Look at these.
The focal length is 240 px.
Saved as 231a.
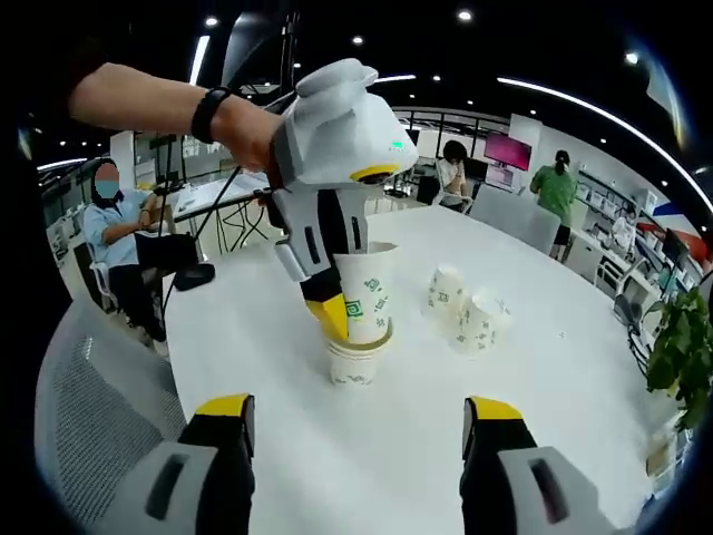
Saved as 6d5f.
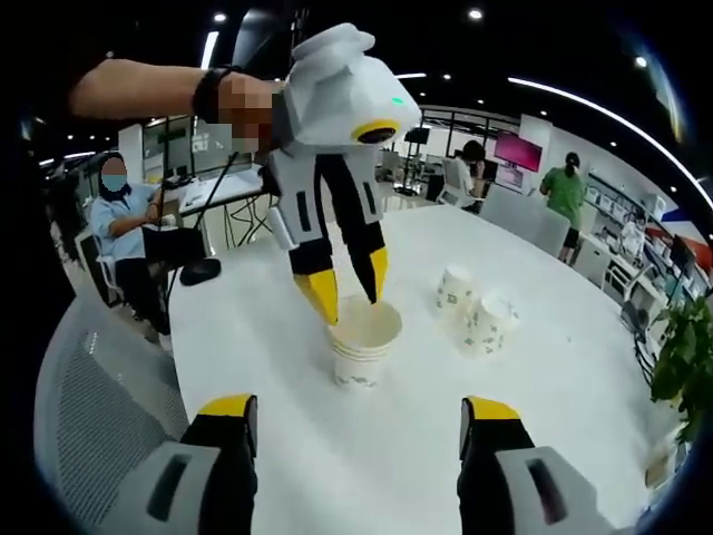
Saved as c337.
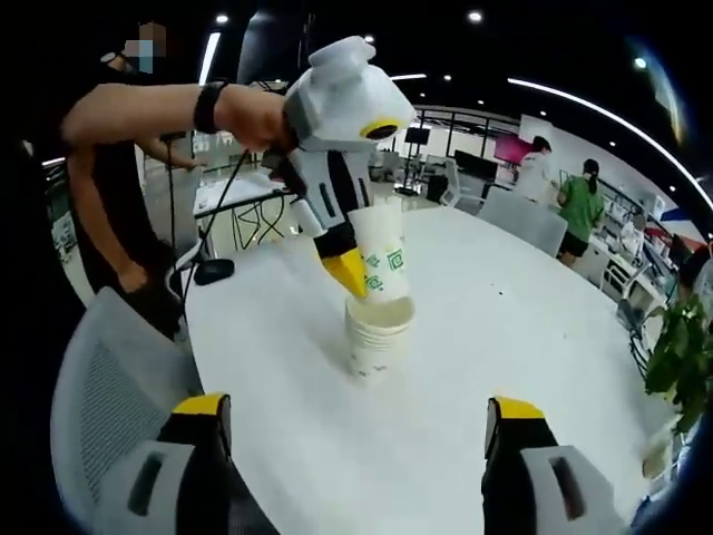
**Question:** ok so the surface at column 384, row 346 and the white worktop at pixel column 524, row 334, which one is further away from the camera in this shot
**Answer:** The white worktop at pixel column 524, row 334

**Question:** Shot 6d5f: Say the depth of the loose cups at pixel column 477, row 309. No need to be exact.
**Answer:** About 30 centimeters

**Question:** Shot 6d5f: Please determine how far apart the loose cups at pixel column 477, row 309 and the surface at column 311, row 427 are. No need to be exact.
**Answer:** About 26 centimeters

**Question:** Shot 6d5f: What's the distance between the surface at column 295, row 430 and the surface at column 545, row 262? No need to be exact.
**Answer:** About 94 centimeters

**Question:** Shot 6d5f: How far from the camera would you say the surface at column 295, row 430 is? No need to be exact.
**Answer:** About 21 centimeters

